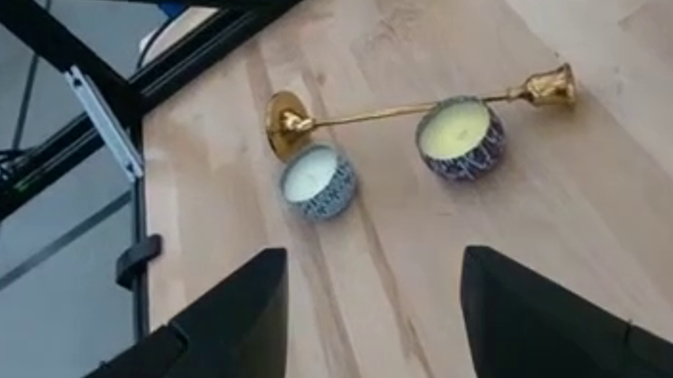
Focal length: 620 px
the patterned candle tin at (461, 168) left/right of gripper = Right.
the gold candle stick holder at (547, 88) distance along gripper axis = 33.1 centimeters.
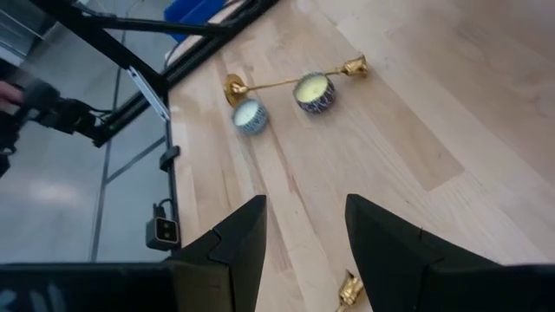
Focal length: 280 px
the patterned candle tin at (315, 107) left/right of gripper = Right.
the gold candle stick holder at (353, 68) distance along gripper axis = 34.7 centimeters.
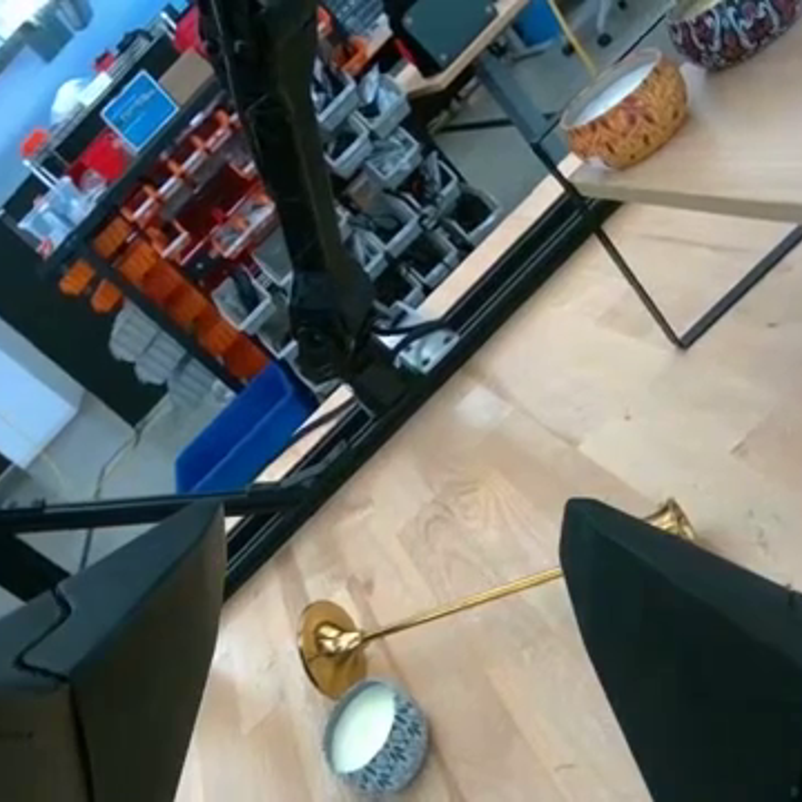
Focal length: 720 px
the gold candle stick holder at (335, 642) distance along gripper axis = 29.8 centimeters.
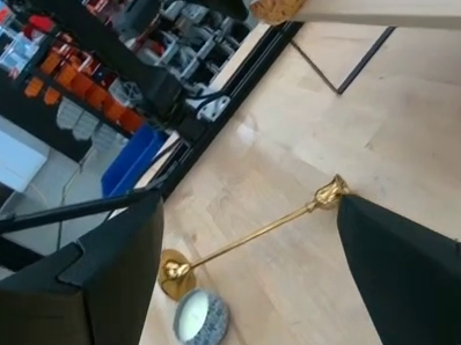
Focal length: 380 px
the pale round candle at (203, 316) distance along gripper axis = 20.9 centimeters.
